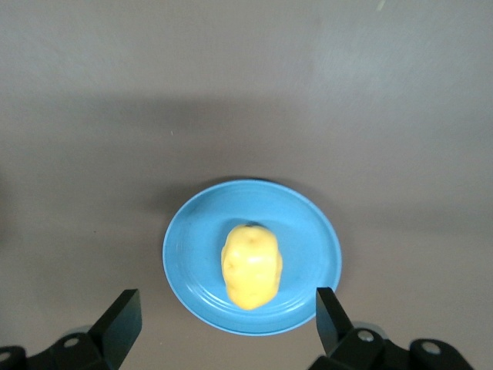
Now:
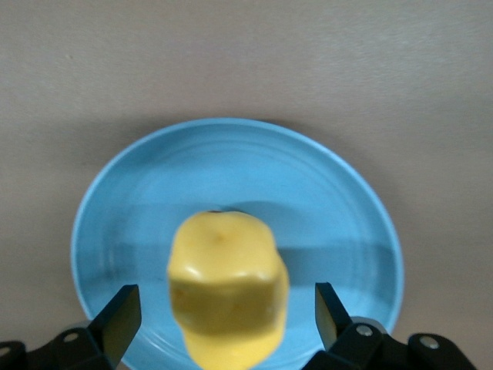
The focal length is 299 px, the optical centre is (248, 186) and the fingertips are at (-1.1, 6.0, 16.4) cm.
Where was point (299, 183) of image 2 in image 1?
[291, 211]
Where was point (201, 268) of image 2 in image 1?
[243, 255]
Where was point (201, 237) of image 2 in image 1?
[242, 239]
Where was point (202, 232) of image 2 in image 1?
[242, 237]
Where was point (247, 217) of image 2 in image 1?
[264, 230]
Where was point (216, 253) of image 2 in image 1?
[250, 247]
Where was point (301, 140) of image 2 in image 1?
[294, 193]
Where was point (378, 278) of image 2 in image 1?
[329, 266]
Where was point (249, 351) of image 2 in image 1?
[259, 297]
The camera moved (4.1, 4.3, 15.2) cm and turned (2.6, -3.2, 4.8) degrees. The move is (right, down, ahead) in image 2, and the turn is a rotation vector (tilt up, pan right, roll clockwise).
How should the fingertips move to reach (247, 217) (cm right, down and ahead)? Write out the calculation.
In image 1: (264, 230)
Lens distortion: small
Without the rotation = (264, 230) rotated by (-2.6, 3.2, -4.8) degrees = (285, 242)
Shift in x = 285 − 247 = 38 px
Pixels from centre = 285 − 248 = 37 px
Depth = (focal length × move right − pixels from centre × move ahead) / shift = (299 × 4.1 − 37 × 15.2) / 38 = (1225.9 − 562.4) / 38 = 663.5 / 38 = 17.5 cm
Right of the camera = (x − centre x) × depth / focal length = (247 − 248) × 17.5 / 299 = -0.1 cm
Down from the camera = (y − centre y) × depth / focal length = (217 − 186) × 17.5 / 299 = 1.8 cm
Offset = (right, down, depth) − fingertips = (-0.1, 1.8, 17.5) − (-1.1, 6.0, 16.4) = (1.0, -4.2, 1.1) cm
Would closing now pinch that exact spot? no
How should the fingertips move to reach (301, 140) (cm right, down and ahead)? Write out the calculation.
In image 1: (294, 193)
Lens distortion: small
Without the rotation = (294, 193) rotated by (-2.6, 3.2, -4.8) degrees = (312, 202)
Shift in y = 202 − 140 = 62 px
Pixels from centre = 202 − 186 = 16 px
Depth = (focal length × move down − pixels from centre × move ahead) / shift = (299 × 4.3 − 16 × 15.2) / 62 = (1285.7 − 243.2) / 62 = 1042.5 / 62 = 16.8 cm
Right of the camera = (x − centre x) × depth / focal length = (301 − 248) × 16.8 / 299 = 3.0 cm
Down from the camera = (y − centre y) × depth / focal length = (140 − 186) × 16.8 / 299 = -2.6 cm
Offset = (right, down, depth) − fingertips = (3.0, -2.6, 16.8) − (-1.1, 6.0, 16.4) = (4.1, -8.6, 0.4) cm
Would closing now pinch that exact spot? no
